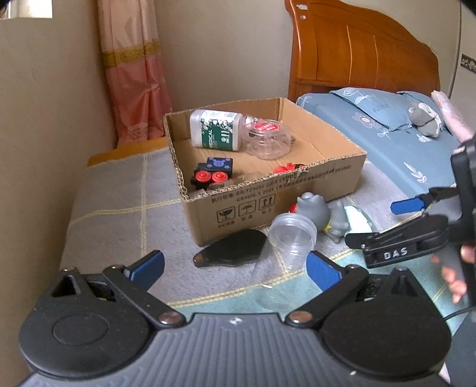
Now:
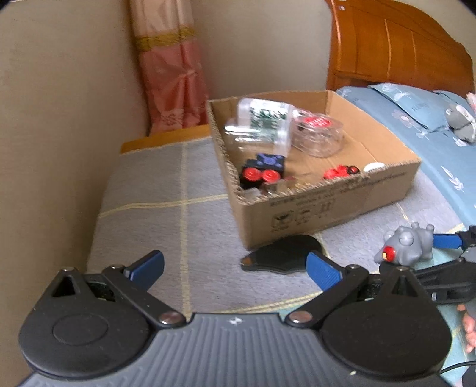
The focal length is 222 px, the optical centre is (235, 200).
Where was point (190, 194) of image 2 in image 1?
[149, 200]
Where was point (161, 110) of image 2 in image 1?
[127, 125]
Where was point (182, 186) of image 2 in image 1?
[142, 193]
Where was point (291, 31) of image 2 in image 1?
[253, 42]
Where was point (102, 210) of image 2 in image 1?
[72, 219]
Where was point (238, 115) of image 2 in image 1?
[190, 126]
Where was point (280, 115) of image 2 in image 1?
[227, 123]
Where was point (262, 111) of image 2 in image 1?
[211, 120]
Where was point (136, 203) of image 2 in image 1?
[102, 210]
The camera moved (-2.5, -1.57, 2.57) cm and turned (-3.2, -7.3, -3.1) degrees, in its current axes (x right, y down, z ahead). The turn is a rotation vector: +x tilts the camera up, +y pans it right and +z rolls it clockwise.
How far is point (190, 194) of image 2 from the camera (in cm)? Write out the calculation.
Match in image 1: (149, 200)
Lens distortion: too large to triangulate
Depth ≈ 30.0 cm
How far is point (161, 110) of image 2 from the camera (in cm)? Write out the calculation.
Match in image 1: (127, 125)
Lens distortion: too large to triangulate
Depth ≈ 78.6 cm
